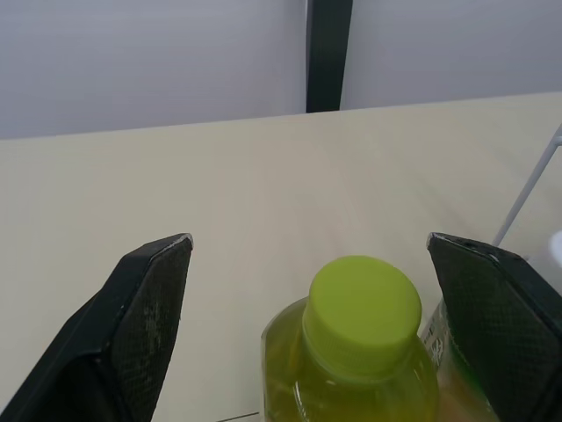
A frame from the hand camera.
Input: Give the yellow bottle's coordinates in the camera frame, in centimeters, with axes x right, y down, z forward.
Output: [1.6, 3.7, 8.6]
